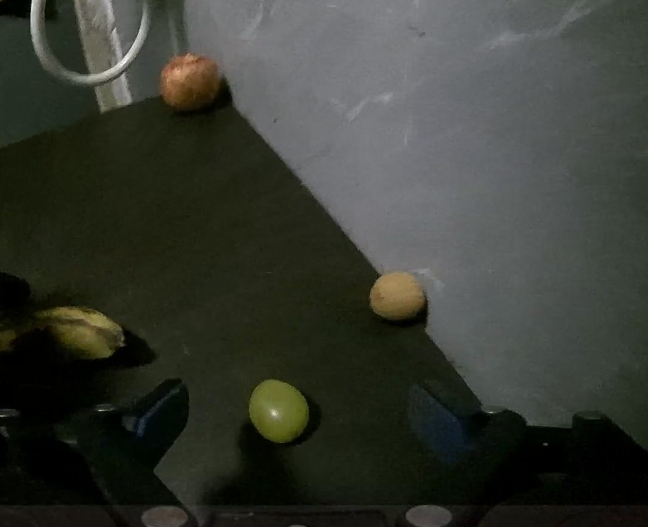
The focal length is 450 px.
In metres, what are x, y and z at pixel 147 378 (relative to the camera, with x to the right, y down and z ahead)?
(-0.089, 0.058, 0.212)

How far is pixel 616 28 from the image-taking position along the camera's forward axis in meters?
0.092

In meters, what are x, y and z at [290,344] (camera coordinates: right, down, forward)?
(-0.017, 0.042, 0.230)

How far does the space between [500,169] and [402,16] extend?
79mm

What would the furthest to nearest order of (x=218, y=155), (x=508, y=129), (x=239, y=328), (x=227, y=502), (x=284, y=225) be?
(x=218, y=155)
(x=284, y=225)
(x=239, y=328)
(x=227, y=502)
(x=508, y=129)

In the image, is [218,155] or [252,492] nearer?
[252,492]

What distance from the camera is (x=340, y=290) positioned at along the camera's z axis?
0.258 meters

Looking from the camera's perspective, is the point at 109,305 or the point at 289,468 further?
the point at 109,305

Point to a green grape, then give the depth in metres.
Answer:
(279, 411), 0.180 metres

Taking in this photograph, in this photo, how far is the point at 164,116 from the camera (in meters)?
0.431

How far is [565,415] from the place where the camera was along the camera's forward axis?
158 mm

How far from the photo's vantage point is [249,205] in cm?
31.5

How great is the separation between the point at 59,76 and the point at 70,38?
0.519m

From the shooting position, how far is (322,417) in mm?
199

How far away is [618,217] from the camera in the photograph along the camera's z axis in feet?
0.378

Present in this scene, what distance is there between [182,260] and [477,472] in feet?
0.783

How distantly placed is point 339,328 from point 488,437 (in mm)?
155

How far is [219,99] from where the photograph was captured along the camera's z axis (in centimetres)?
45.6
